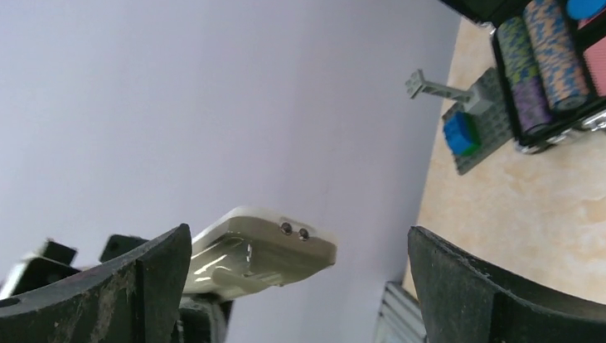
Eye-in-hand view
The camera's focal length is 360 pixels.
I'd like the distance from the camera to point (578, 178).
16.3 inches.

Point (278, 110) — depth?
26.0 inches.

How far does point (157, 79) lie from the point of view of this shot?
23.8 inches.

